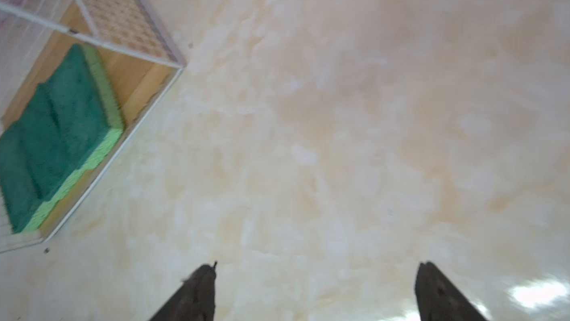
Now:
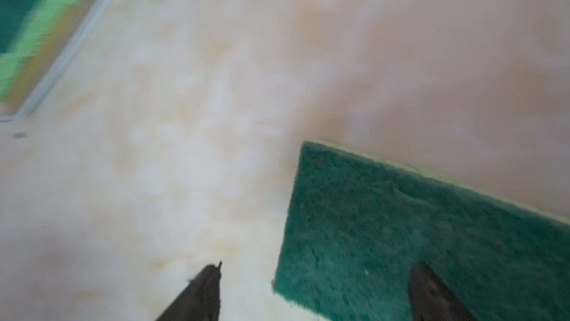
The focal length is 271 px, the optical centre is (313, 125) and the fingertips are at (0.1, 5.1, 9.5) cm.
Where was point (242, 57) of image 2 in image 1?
[191, 193]
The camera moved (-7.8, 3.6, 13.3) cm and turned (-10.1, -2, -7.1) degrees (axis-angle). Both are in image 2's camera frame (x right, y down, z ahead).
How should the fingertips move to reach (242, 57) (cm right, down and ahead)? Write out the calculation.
Same point in image 1: (191, 193)
Lens distortion: small, but non-square pixels can throw off triangulation
Estimated depth: about 15.0 cm
Right of the camera: about -4.0 cm
Down from the camera: about -3.5 cm
Offset = (right, down, depth) - fingertips = (-4.0, -3.5, 15.0) - (0.1, 5.1, 9.5) = (-4.1, -8.6, 5.5) cm
Between the fingers? no
